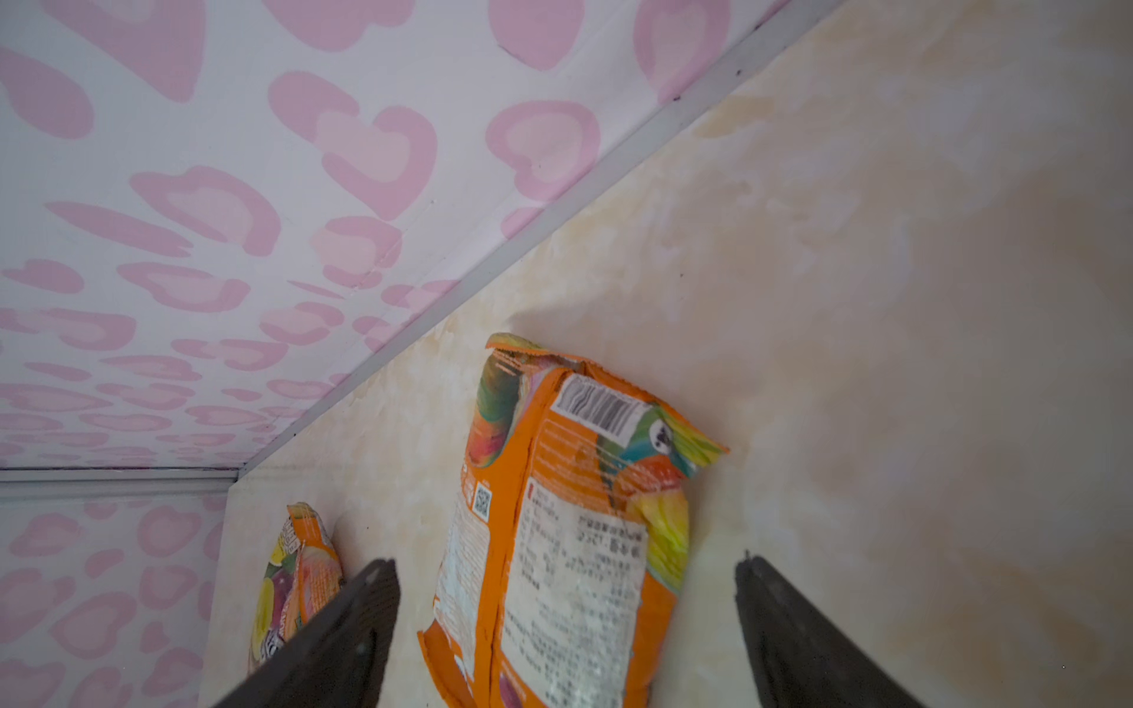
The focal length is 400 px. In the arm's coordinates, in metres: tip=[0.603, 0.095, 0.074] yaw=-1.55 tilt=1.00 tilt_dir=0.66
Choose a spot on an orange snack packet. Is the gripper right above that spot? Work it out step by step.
Orange snack packet: at (564, 561)
Spot straight below the gripper: (637, 562)
Offset right in the image ≈ -0.020 m
Offset up in the image ≈ -0.002 m
Image right, in the arm's axes = (cos(yaw), sin(yaw)) = (cos(-1.55), sin(-1.55)) = (0.021, -1.000)
Image up, in the arm's axes = (-sin(yaw), cos(yaw)) = (1.000, 0.021)
Move = offset right × image right + offset up × image up = -0.020 × (0.021, -1.000) + (-0.002) × (1.000, 0.021) = (-0.002, 0.020) m
New position = tip + move = (0.603, 0.095) + (-0.002, 0.020) = (0.601, 0.115) m
Distance to move = √((-0.002)² + 0.020²) = 0.02010 m
Lined up (within 0.02 m)? 0.02010 ≥ 0.02, so no
